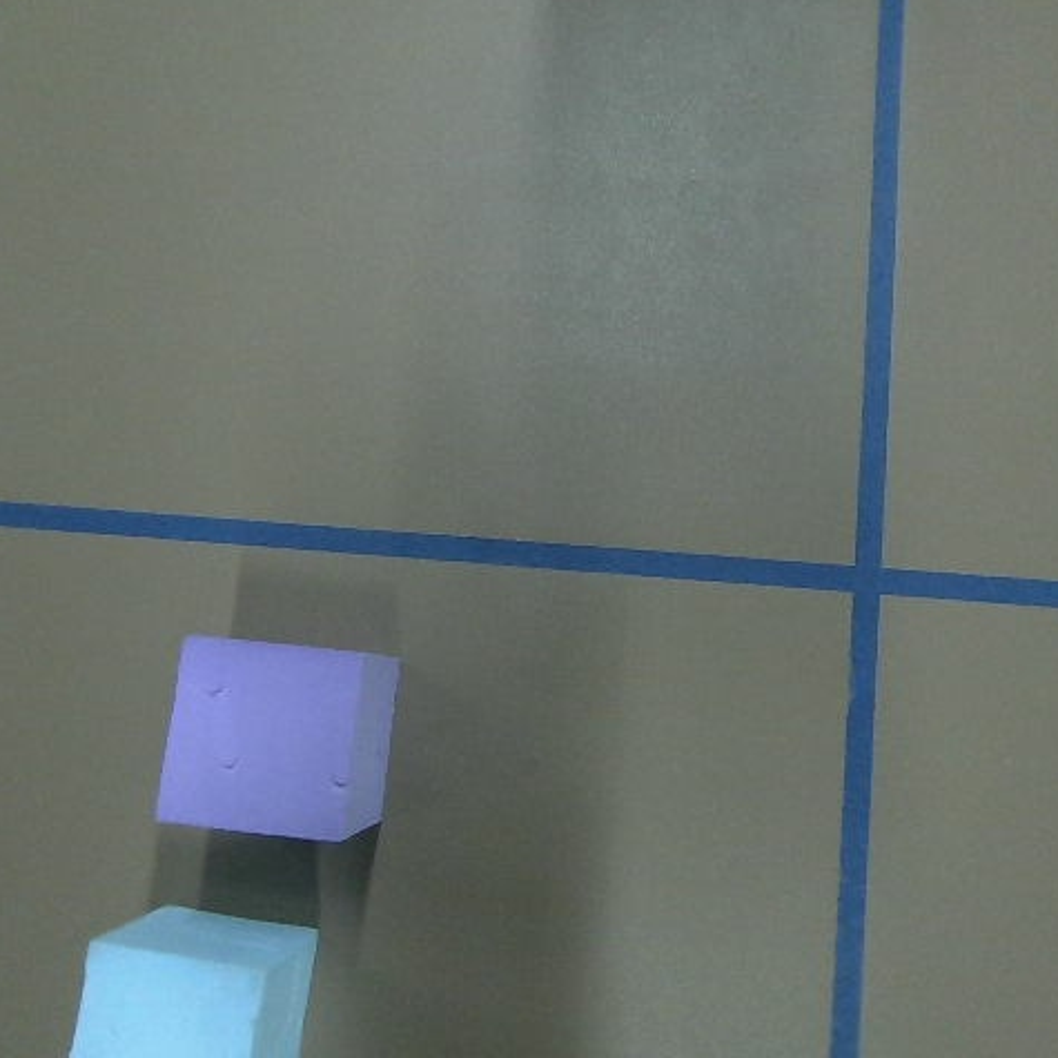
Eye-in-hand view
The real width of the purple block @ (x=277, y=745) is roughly 73 millimetres.
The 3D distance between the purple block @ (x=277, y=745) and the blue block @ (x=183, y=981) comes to 76 millimetres.
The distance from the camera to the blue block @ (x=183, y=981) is 317 millimetres.
